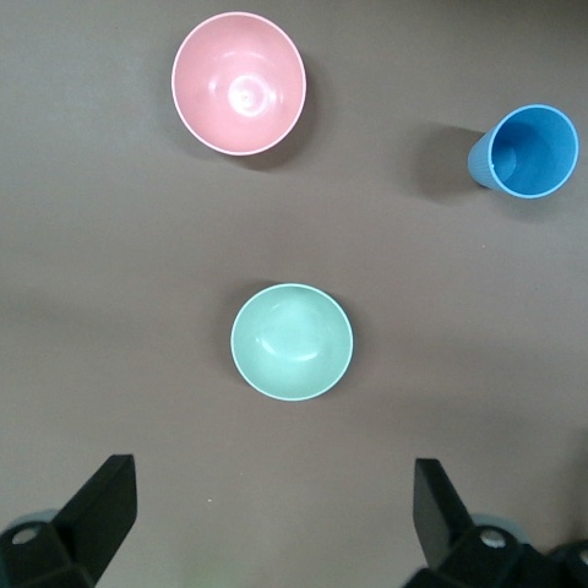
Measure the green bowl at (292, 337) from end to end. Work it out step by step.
Real size ≈ 13.6 cm
Opposite edges: (249, 300), (333, 384)
Size in pixels = √((333 - 249)² + (384 - 300)²) = 119 px
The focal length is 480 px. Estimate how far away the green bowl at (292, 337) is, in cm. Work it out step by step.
Depth = focal length · real size / size in pixels = 480 · 13.6 / 119 = 54.9 cm
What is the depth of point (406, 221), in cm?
54.2
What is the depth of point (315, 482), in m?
0.611
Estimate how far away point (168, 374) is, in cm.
58.6
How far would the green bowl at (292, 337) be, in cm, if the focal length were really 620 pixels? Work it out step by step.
Depth = focal length · real size / size in pixels = 620 · 13.6 / 119 = 70.9 cm
